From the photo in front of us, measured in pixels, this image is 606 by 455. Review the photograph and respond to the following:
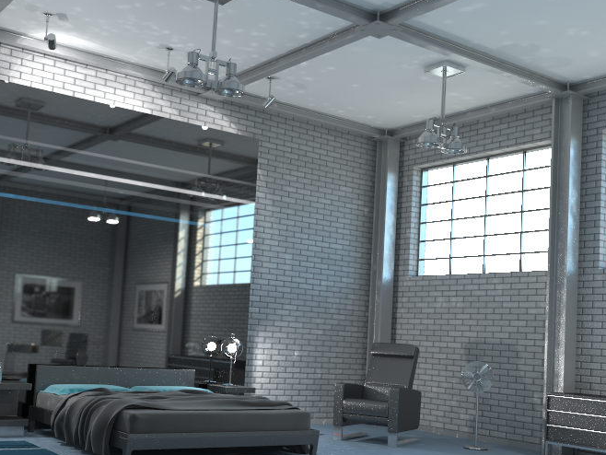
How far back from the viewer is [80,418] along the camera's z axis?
674cm

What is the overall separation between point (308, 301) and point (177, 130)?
9.27 feet

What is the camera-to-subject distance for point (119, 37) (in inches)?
326

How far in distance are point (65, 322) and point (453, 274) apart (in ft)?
16.3

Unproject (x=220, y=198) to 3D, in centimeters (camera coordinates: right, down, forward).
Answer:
(-98, -34, 968)

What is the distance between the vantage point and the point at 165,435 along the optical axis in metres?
6.38

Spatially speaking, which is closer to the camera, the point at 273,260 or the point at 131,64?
the point at 131,64

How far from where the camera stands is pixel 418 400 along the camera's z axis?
9160 mm

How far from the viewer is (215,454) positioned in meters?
7.19

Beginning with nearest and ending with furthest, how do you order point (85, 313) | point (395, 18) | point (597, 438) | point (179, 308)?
point (395, 18) → point (597, 438) → point (85, 313) → point (179, 308)

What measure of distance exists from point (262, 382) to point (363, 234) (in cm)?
256

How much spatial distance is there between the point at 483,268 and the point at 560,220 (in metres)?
1.47

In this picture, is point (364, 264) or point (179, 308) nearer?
point (179, 308)

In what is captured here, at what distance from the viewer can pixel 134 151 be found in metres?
9.03

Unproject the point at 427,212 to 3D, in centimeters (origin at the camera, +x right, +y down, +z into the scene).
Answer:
(168, -20, 1115)

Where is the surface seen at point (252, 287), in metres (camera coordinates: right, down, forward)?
(-0.62, 0.74, 10.04)

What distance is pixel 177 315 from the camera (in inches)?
362

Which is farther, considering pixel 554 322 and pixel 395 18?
pixel 554 322

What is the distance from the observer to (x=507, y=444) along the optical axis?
9356mm

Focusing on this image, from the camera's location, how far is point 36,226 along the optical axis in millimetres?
8278

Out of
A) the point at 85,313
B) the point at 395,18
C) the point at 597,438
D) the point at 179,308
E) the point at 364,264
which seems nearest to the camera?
the point at 395,18

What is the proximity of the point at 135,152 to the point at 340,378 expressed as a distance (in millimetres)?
4070

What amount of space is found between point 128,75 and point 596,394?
6.14 m
